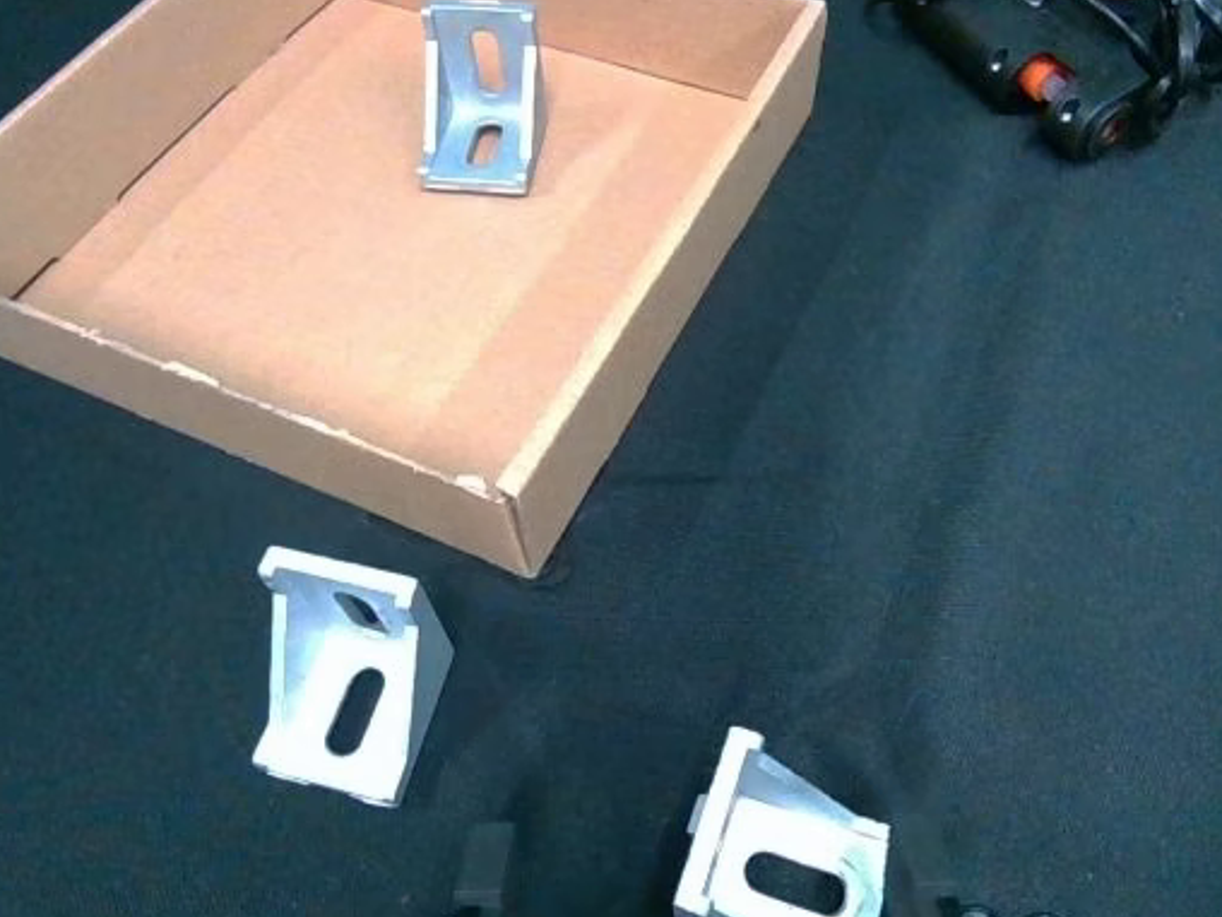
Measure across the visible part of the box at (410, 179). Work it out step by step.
True span ~ 20.5 cm
Edge pixels: (93, 47), (697, 299)
Span in the image = sqrt((697 - 93)**2 + (299 - 47)**2) = 654 px
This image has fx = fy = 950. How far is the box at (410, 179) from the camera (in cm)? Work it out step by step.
Distance from the camera = focal length * true span / span in the image = 950 * 20.5 / 654 = 29.8 cm
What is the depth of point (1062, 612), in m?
0.235
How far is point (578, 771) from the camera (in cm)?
21.9
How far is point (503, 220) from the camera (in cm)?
30.3
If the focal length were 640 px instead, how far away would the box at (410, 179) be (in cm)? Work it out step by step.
Distance from the camera = focal length * true span / span in the image = 640 * 20.5 / 654 = 20.1 cm
